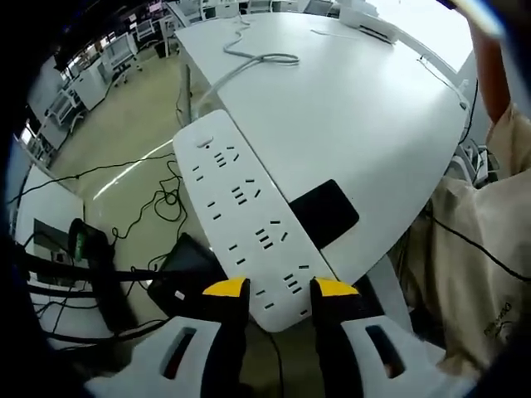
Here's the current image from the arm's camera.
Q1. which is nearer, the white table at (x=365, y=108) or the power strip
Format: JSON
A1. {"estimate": "power strip"}

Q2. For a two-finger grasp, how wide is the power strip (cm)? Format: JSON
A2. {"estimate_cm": 7.2}

